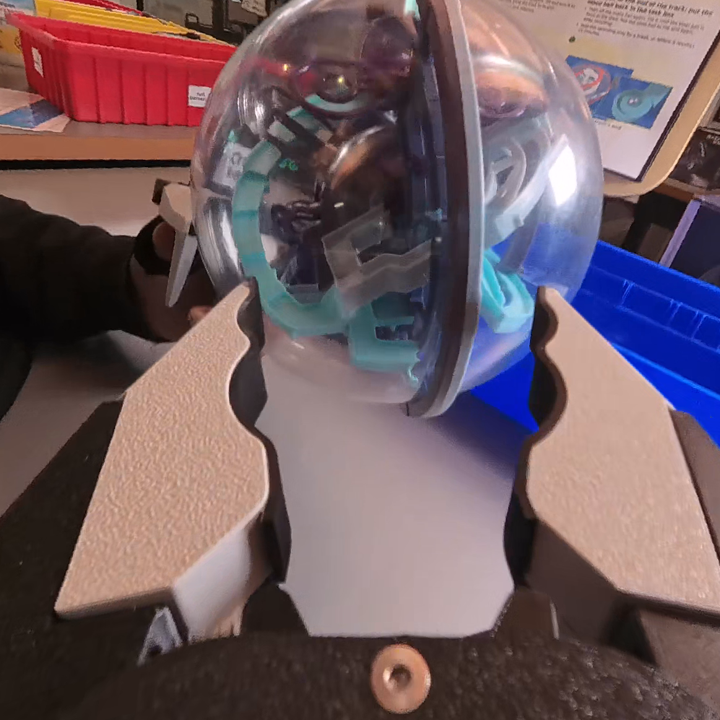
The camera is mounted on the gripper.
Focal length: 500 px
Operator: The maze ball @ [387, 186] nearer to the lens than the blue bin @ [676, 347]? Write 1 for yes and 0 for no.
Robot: 1
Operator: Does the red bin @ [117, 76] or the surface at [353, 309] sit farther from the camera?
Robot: red bin @ [117, 76]
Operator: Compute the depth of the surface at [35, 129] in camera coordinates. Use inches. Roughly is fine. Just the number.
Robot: 26
